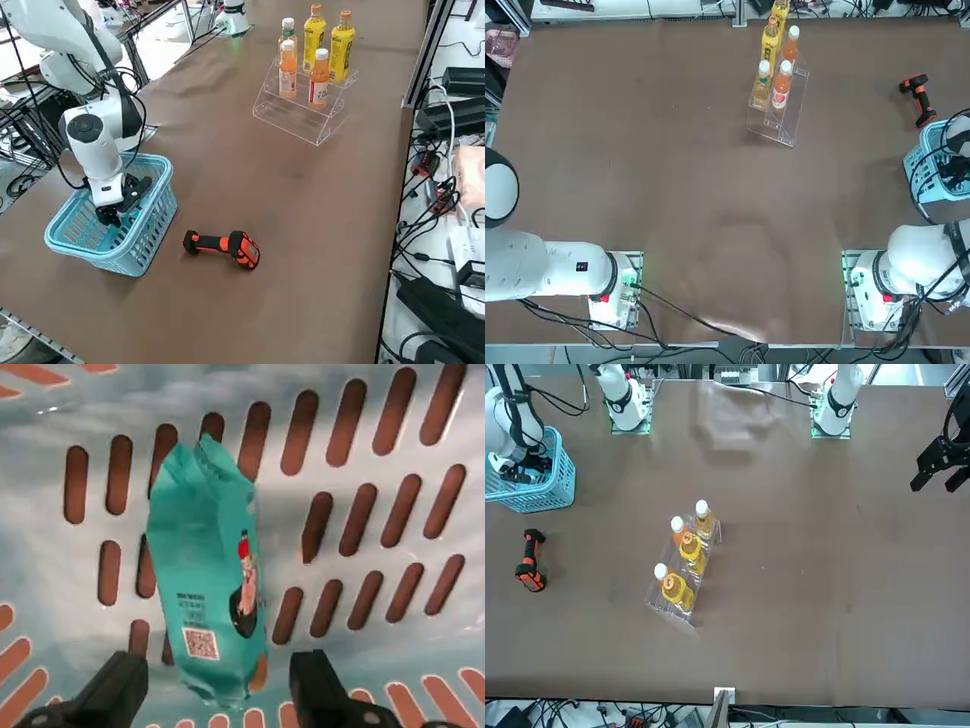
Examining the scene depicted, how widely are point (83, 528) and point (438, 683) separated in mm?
201

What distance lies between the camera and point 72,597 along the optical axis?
17.7 cm

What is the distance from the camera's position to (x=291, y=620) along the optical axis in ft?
0.604

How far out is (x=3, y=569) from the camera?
0.160 metres

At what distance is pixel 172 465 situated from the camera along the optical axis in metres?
0.124

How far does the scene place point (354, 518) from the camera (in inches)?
6.52

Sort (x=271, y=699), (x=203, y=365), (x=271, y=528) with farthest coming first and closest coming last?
(x=271, y=699) > (x=271, y=528) > (x=203, y=365)

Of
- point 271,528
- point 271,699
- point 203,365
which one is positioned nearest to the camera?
point 203,365

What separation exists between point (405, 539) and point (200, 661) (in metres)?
0.117

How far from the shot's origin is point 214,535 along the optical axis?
0.124 m

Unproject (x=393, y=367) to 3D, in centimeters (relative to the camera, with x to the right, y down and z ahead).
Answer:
(6.5, -7.6, 14.4)

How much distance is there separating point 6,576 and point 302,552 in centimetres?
14.7

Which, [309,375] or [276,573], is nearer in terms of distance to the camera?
[309,375]

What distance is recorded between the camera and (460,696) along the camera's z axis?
0.550ft

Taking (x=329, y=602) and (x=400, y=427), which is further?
(x=329, y=602)

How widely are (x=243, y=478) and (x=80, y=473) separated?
7.9 cm

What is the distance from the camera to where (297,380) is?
14.5 cm

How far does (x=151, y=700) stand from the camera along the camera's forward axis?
19.5 centimetres

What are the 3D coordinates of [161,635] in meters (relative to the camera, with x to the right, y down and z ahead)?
(-0.045, 0.050, 0.186)

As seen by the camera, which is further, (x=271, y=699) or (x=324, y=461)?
(x=271, y=699)

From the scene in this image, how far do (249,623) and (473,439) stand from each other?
13.2 centimetres

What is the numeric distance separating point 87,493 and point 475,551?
0.196 m

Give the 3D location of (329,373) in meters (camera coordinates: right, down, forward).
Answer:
(0.037, -0.074, 0.144)
